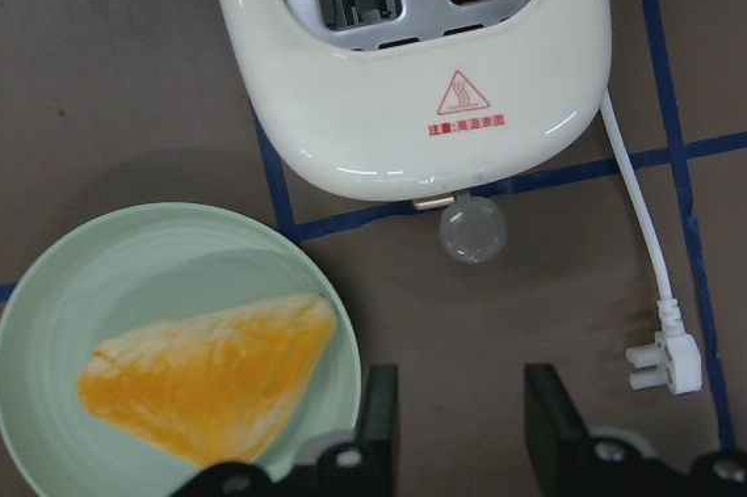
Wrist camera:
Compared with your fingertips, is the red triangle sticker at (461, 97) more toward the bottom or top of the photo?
top
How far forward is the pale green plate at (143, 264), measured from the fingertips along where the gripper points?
18.6 cm
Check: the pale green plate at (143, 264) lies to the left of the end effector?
yes
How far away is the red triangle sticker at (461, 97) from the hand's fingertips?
9.5 cm
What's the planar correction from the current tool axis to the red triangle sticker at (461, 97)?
right 0.3 cm, up 8.3 cm
